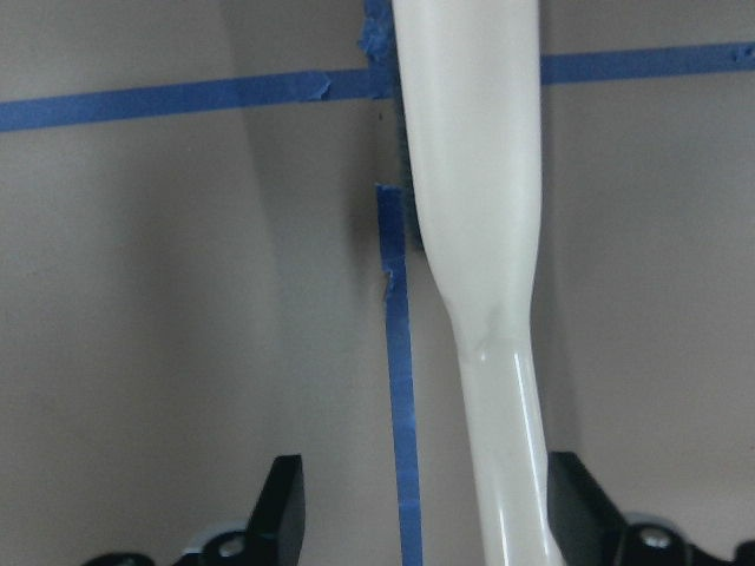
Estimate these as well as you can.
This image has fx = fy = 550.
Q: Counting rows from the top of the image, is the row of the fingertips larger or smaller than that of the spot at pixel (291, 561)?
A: smaller
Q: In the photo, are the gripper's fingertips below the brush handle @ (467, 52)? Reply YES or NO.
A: YES
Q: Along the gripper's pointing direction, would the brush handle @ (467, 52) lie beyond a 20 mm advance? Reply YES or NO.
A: NO
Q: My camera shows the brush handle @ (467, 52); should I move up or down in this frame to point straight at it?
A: up
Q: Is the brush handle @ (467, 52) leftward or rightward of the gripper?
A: right
